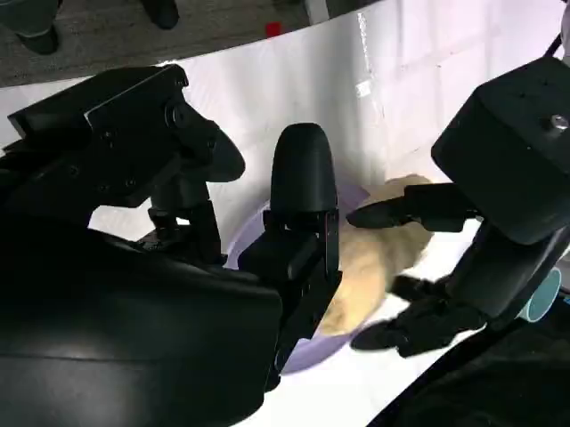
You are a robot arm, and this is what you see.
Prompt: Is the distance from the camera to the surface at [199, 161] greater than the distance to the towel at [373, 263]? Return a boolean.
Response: false

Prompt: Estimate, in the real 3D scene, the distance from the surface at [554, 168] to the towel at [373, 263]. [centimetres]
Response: Just about 13.8 cm.

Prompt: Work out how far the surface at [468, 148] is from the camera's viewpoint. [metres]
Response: The depth is 0.146 m.

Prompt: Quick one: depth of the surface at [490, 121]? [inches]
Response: It's 5.3 in away.

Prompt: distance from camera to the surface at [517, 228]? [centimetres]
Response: The camera is 14.5 cm from the surface at [517, 228].

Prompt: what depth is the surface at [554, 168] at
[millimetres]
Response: Around 126 mm.

